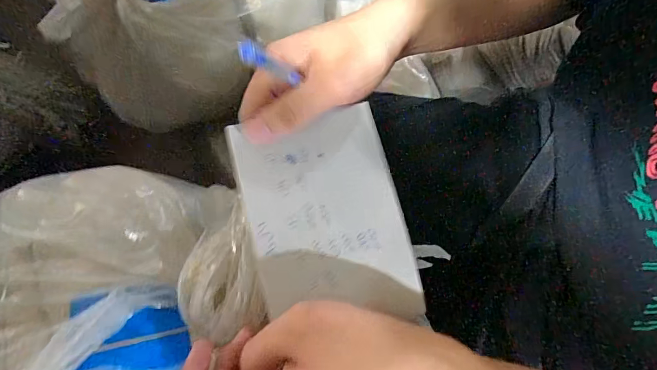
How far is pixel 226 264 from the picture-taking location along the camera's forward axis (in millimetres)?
247

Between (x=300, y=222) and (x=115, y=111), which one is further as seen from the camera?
(x=115, y=111)

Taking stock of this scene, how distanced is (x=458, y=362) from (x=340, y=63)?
18.6 cm

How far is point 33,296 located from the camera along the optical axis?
0.776 ft

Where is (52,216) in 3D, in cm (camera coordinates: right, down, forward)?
(-19.3, 2.2, 26.1)

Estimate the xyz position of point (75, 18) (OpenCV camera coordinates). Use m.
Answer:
(-0.275, -0.181, 0.406)

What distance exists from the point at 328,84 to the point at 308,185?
0.065 m

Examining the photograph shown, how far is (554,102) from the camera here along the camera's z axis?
1.126 feet

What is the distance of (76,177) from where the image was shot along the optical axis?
11.52 inches

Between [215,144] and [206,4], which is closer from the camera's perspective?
[206,4]

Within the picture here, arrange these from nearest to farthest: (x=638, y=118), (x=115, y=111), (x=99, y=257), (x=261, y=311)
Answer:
(x=261, y=311)
(x=99, y=257)
(x=638, y=118)
(x=115, y=111)

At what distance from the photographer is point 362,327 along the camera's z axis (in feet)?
0.678

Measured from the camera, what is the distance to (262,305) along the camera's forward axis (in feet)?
0.763

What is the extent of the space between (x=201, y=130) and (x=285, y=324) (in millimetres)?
377

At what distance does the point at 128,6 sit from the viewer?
40.1 cm

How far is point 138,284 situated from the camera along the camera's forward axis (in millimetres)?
254

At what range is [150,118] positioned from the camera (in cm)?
50.1

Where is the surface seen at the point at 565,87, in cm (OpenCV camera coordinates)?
(21.1, -8.7, 33.3)

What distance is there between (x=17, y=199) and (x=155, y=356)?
15.1 centimetres

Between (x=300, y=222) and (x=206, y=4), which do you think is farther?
(x=206, y=4)

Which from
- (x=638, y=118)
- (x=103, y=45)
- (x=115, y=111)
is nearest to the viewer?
(x=638, y=118)

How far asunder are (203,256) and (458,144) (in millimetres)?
274
